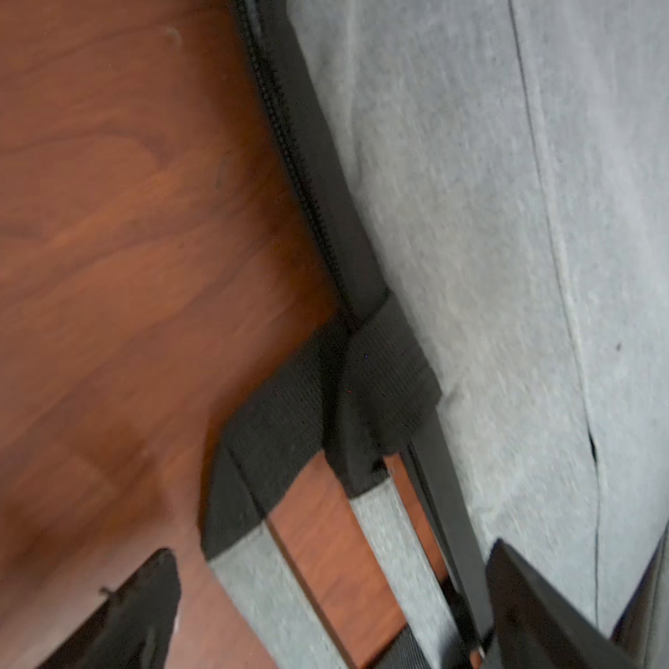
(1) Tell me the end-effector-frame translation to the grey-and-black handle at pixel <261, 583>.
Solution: 26 millimetres left; 39 millimetres down; 16 millimetres forward.
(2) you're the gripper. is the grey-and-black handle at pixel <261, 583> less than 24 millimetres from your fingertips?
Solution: Nope.
